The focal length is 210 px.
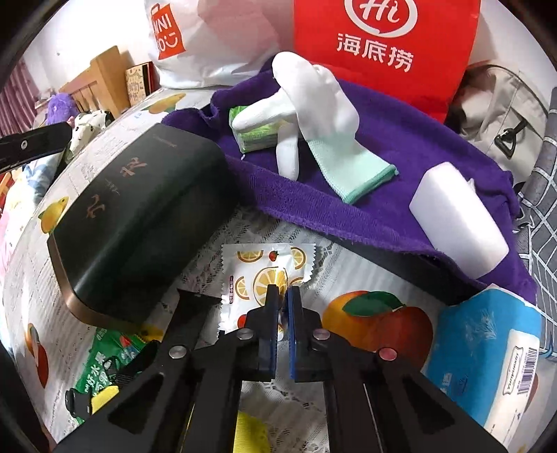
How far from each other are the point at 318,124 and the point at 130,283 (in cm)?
15.8

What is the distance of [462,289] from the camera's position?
9.3 centimetres

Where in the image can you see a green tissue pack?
[258, 131]

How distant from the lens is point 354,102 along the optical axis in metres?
0.220

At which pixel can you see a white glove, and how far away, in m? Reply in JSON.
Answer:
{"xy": [313, 98], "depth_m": 0.125}

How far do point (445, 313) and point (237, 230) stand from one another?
16.1 cm

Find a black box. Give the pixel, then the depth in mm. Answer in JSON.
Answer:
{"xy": [139, 216], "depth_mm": 84}

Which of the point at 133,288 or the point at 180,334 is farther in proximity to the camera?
the point at 180,334

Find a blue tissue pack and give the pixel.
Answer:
[484, 359]

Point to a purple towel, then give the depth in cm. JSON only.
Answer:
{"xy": [348, 209], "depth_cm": 11.7}

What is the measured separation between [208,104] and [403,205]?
209 mm

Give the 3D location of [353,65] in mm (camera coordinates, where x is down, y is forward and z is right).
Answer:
(-218, 197, 89)

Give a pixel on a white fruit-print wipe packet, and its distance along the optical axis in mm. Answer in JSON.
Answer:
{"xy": [258, 270], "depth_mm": 137}

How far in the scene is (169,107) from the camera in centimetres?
24.8

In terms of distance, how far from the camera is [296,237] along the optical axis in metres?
0.148

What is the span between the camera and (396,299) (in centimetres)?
12.6

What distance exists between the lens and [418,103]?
0.624 feet

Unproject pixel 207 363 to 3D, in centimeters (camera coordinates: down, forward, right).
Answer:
(4.4, 6.2, -2.6)

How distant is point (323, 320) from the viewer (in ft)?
0.400

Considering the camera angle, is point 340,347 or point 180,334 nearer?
point 340,347

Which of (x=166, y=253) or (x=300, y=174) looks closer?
(x=166, y=253)

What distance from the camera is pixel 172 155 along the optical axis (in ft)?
0.331

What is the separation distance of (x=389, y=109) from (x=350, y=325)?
0.245 m
